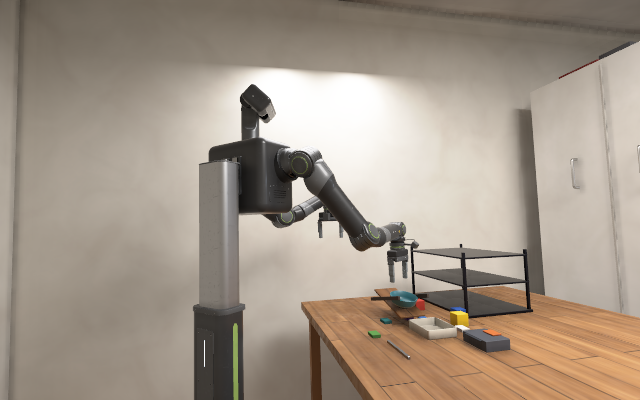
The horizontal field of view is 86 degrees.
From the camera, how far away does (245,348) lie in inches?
81.08

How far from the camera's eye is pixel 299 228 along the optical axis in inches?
85.89

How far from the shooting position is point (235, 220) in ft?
3.832

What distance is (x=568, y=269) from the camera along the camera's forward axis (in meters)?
2.138

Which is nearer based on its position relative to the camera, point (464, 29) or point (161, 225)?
point (161, 225)

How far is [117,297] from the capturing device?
1934mm

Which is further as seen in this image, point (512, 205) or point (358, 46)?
point (512, 205)

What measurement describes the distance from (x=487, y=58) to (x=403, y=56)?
26.82 inches

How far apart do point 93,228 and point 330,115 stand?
155.9 centimetres

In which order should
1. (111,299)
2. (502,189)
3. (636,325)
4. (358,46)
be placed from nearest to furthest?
(636,325) → (111,299) → (358,46) → (502,189)

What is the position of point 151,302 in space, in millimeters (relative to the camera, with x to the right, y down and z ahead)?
(-962, 585, 1969)

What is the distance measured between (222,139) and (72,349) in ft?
4.654

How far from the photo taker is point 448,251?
1.809 meters

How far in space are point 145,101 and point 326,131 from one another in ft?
3.632

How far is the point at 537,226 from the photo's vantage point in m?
2.561

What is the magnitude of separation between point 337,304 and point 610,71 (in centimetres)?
194.2

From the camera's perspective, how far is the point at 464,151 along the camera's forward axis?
247.6 cm

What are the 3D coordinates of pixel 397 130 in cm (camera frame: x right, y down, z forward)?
(53.4, -47.9, 237.6)

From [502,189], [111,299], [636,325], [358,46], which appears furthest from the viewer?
[502,189]

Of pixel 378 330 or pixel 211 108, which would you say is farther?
pixel 211 108

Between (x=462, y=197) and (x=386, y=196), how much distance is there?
0.576 meters

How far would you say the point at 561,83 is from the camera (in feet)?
7.101

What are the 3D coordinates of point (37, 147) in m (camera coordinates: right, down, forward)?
(-1.560, -0.290, 1.905)
